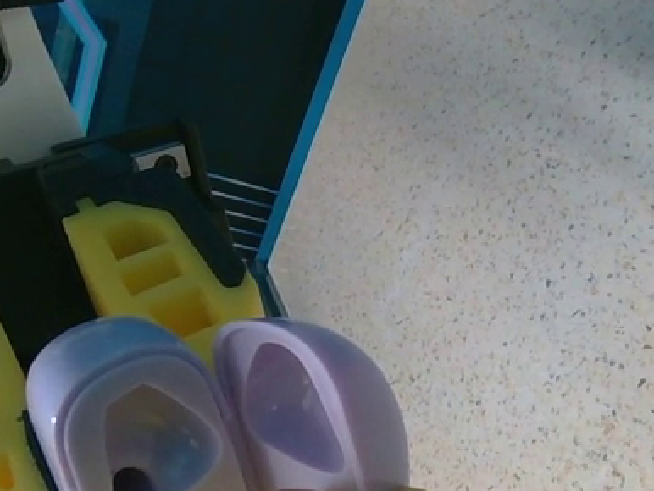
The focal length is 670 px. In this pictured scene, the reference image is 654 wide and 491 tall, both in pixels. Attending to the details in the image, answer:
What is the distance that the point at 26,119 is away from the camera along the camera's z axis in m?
0.16

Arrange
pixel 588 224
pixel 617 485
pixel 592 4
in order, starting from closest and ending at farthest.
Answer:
1. pixel 617 485
2. pixel 588 224
3. pixel 592 4

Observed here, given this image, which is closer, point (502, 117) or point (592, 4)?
point (592, 4)

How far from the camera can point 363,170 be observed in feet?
1.75

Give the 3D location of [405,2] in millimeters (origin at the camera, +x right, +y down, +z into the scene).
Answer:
(63, -191, 528)

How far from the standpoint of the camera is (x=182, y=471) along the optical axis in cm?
9.0

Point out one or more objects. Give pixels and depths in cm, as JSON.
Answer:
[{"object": "wells", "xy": [139, 478], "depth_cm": 9.0}, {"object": "pale case", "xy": [112, 393], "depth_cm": 8.3}]

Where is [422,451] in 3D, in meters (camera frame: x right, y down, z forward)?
(0.055, 0.119, 0.375)

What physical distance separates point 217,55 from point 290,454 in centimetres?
63.6

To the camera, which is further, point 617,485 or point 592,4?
point 592,4

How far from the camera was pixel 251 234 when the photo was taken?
30.26 inches

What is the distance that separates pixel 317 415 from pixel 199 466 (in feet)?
0.06

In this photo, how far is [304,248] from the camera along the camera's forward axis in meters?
0.62

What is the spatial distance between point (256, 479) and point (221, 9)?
2.059 feet

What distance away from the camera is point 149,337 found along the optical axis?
85mm

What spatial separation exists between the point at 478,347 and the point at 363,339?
135 millimetres

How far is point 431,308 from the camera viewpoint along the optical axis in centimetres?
39.8

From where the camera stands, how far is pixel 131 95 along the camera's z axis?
674 millimetres
